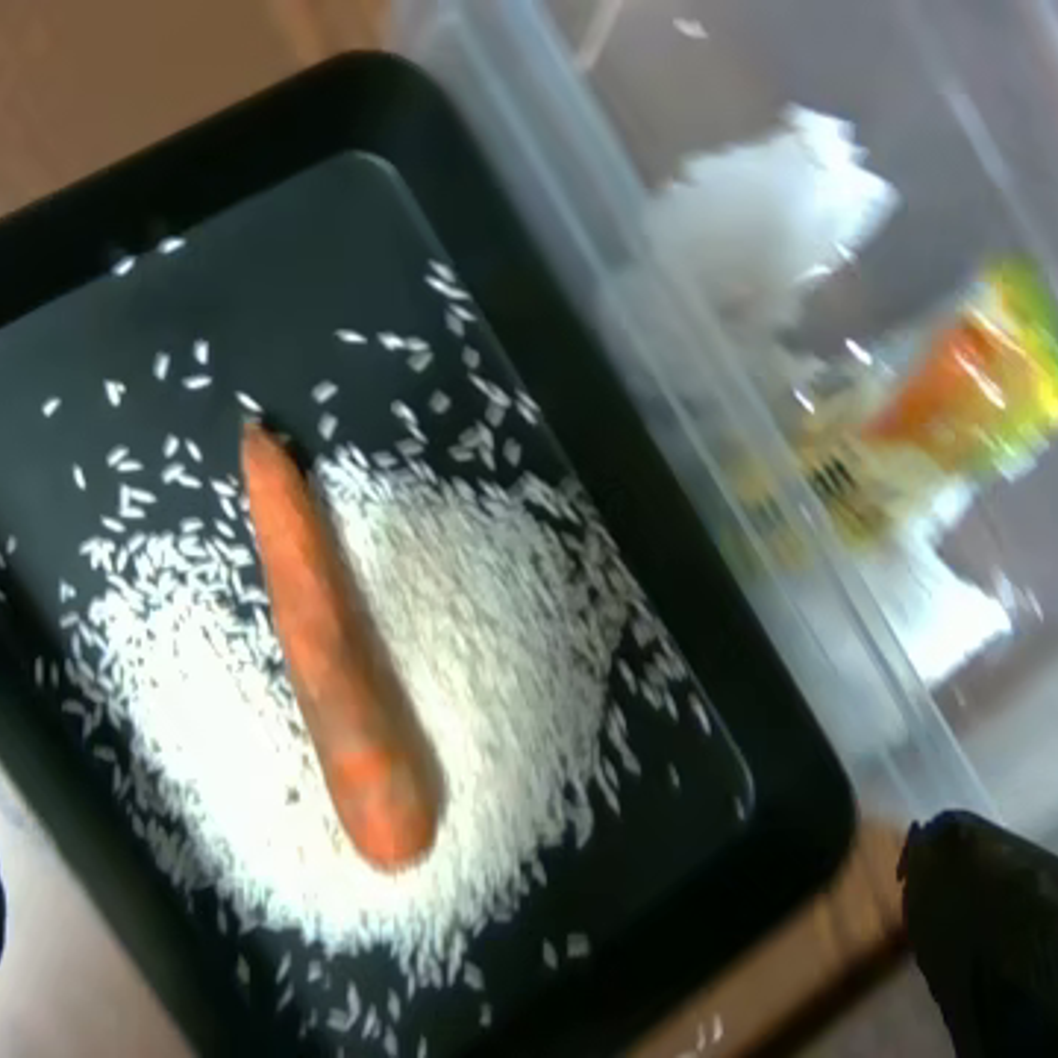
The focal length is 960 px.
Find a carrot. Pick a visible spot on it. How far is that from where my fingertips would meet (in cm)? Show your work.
Where the fingertips would meet: at (434, 868), depth ~ 9.5 cm
Carrot: at (357, 709), depth ~ 26.2 cm
Forward = object depth - fingertip depth = 26.2 - 9.5 = 16.7 cm
Right of the fingertips ~ -2.3 cm
Down from the fingertips ~ 1.5 cm
Distance = sqrt(forward**2 + right**2 + down**2) = sqrt(16.7**2 + (-2.3)**2 + 1.5**2) = 16.9 cm
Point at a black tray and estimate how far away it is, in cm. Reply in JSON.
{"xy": [342, 148], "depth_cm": 29.0}
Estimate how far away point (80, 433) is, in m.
0.272
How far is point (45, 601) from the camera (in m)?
0.268
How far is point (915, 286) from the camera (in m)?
0.309
